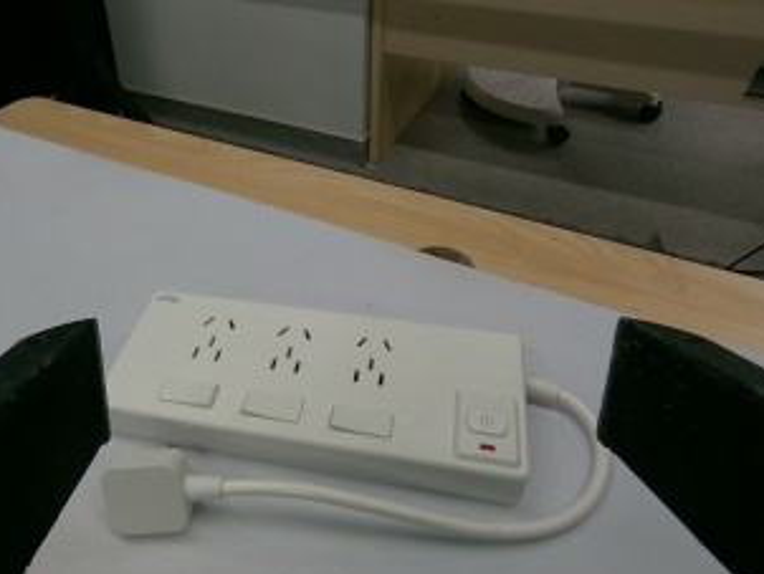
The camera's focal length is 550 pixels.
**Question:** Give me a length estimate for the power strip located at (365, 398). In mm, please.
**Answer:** 211 mm

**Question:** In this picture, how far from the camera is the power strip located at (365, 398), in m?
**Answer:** 0.272 m

